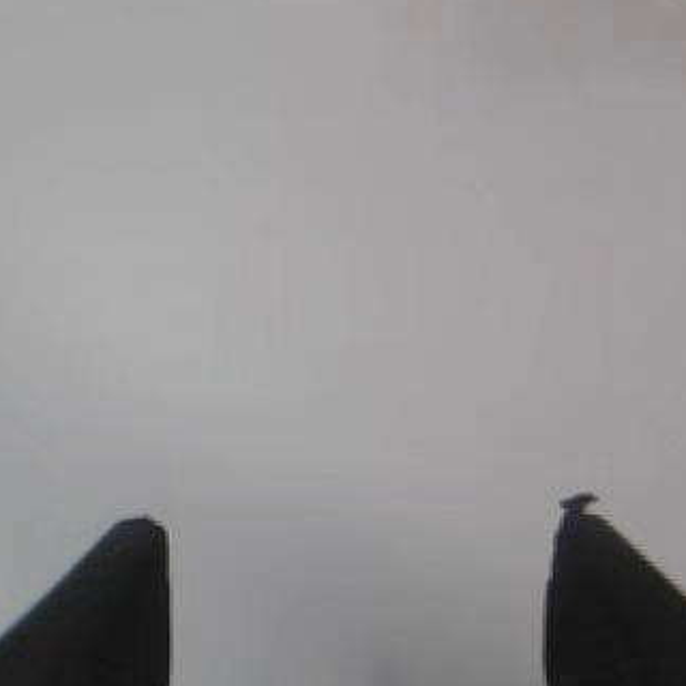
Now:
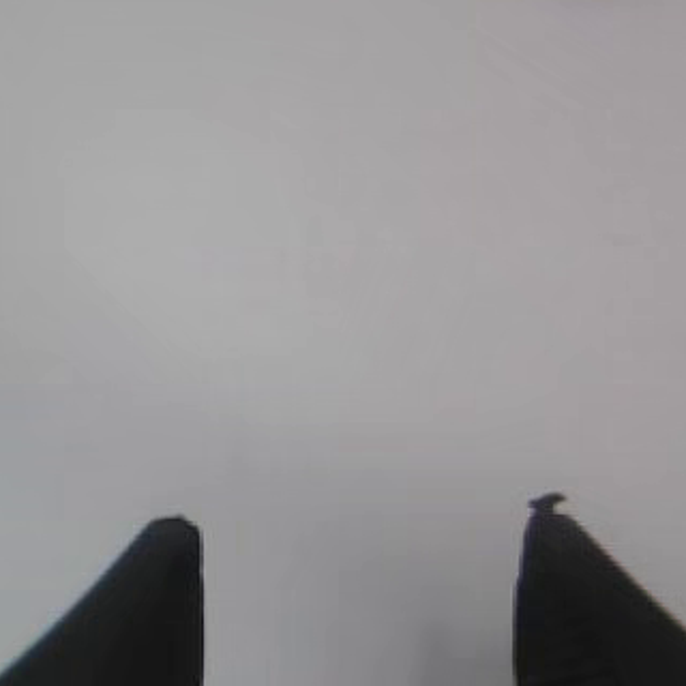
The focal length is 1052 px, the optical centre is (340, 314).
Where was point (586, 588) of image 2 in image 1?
on the gripper
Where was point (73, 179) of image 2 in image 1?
[11, 236]
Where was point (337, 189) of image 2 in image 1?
[274, 252]
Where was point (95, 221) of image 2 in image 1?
[31, 279]
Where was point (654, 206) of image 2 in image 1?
[580, 275]
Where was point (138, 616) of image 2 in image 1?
on the gripper
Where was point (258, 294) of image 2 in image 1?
[193, 354]
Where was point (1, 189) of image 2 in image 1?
out of view
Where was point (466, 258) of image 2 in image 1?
[398, 321]
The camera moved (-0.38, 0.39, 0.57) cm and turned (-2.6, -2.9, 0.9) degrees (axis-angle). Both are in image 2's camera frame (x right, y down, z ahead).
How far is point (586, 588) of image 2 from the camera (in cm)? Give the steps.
Match in image 1: it moves with the camera, so can't triangulate
Estimated depth ≈ 9.9 cm
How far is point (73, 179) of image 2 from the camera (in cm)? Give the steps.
Match in image 1: (11, 236)
Lens distortion: small
Without the rotation = (11, 236) rotated by (2.6, 2.9, -0.9) degrees = (66, 194)
Shift in y = 194 - 179 = 15 px
Pixels from centre = 194 - 314 = -120 px
Depth = (focal length × move down - pixels from centre × move ahead) / shift = (1052 × 0.39 - (-120) × 0.57) / 15 = (410.28 - (-68.4)) / 15 = 478.68 / 15 = 31.9 cm
